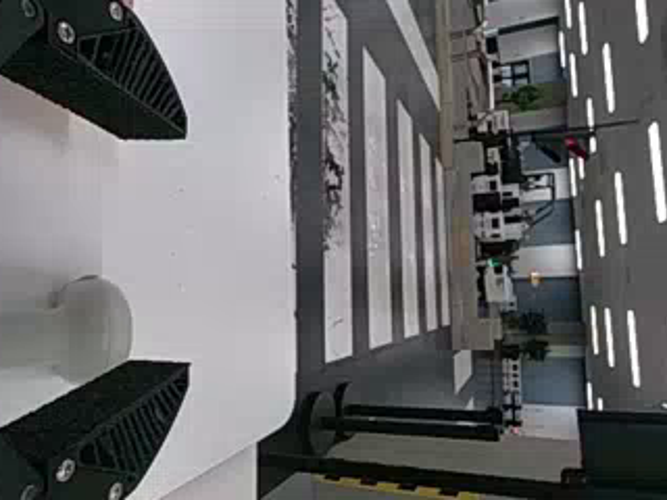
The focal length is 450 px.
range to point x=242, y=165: 53 cm
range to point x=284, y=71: 63 cm
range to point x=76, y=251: 33 cm
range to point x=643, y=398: 687 cm
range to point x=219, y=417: 47 cm
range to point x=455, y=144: 654 cm
